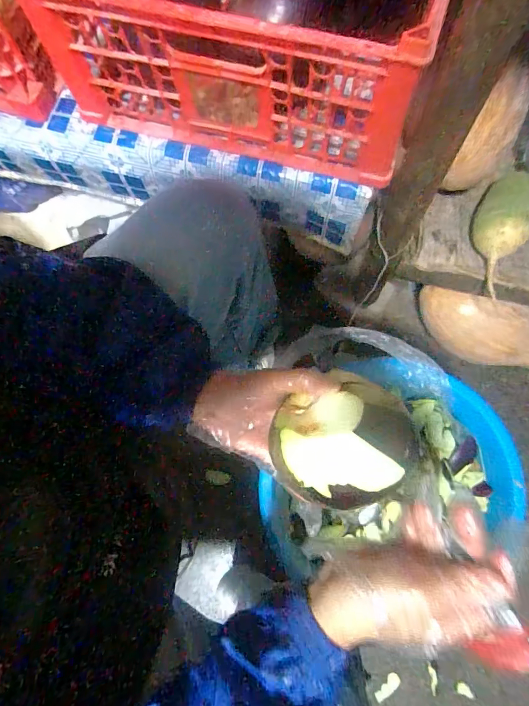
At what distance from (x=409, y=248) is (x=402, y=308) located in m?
0.324

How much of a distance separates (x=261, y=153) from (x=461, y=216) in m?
0.358

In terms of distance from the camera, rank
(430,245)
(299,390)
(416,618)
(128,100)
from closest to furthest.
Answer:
(416,618), (299,390), (128,100), (430,245)

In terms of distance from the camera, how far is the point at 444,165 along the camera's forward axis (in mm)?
395

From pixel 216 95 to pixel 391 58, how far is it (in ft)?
0.556

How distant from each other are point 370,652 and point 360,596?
655mm

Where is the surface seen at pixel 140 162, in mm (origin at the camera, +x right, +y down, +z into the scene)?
(-140, -216, 464)

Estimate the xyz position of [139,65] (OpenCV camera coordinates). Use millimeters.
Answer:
(-115, -266, 383)

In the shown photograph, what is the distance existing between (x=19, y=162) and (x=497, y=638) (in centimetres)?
67.1

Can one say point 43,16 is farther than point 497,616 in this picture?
Yes

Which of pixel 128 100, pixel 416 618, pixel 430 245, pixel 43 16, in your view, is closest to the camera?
pixel 416 618

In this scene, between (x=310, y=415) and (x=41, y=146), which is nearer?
(x=310, y=415)

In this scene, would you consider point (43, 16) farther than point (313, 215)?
No

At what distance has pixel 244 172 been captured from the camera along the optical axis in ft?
1.446

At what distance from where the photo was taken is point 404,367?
0.516 meters

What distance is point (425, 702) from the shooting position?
0.656 meters

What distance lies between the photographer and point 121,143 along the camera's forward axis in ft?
1.492

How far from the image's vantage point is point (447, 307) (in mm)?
701

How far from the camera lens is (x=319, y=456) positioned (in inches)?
10.30

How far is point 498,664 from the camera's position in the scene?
227 mm

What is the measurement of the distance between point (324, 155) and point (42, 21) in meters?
0.278

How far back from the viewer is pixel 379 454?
250 millimetres

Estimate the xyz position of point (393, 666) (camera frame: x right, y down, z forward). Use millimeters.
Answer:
(251, 606, 700)
